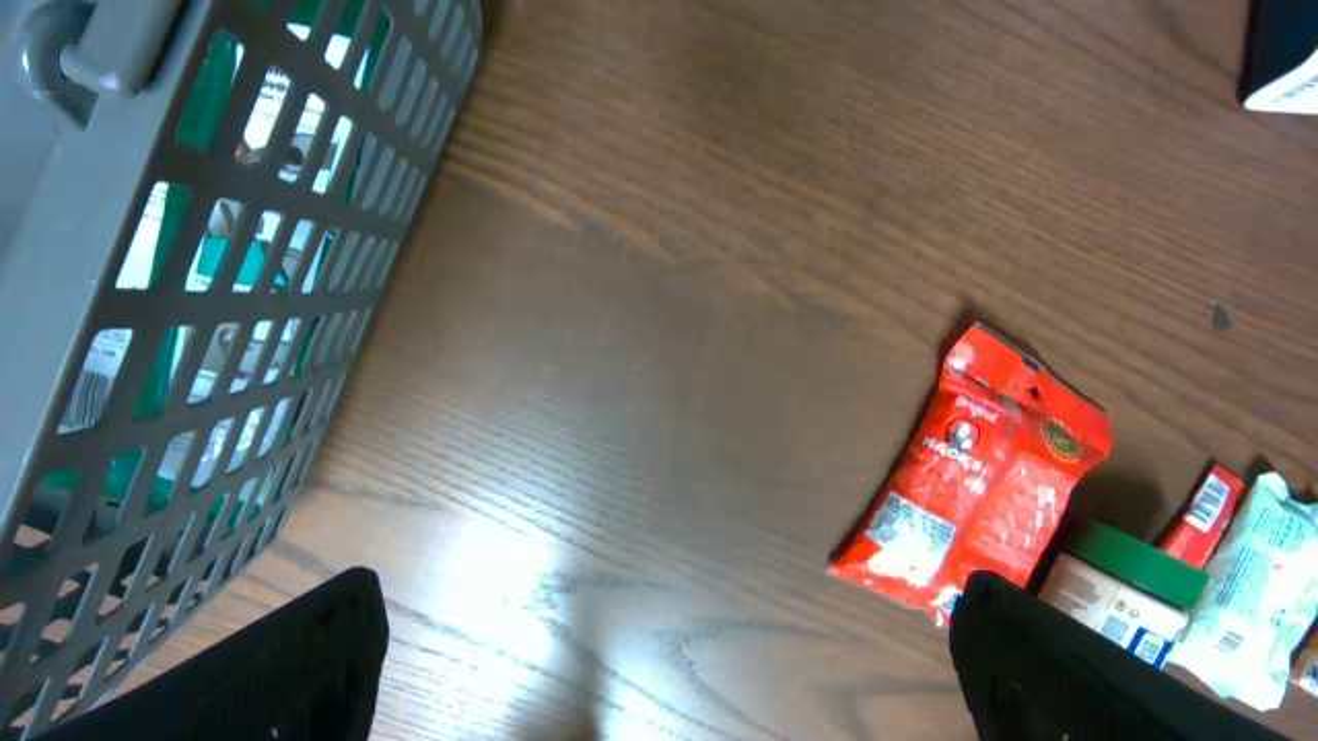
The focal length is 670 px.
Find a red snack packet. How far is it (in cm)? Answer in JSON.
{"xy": [1014, 435], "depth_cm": 37.3}
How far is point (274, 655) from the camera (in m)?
0.07
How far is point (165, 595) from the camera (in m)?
0.25
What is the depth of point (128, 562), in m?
0.23
